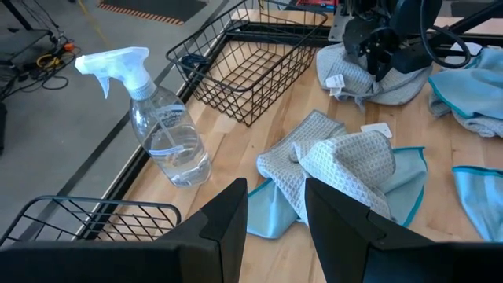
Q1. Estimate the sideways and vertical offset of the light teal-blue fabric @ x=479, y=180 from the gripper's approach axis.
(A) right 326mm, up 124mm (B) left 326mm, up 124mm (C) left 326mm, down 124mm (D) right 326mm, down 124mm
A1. D

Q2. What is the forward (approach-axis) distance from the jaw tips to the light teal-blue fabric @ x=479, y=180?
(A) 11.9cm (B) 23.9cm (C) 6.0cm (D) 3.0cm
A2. B

